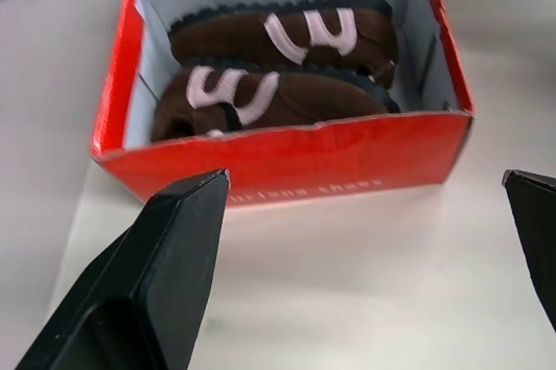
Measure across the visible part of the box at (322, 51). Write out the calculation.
True span ~ 18.3 cm
Opposite edges: (108, 74), (453, 38)
Apparent span = sqrt((453 - 108)**2 + (74 - 38)**2) = 347 px
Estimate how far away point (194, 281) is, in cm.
7.8
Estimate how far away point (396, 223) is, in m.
0.248
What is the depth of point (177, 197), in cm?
7.7
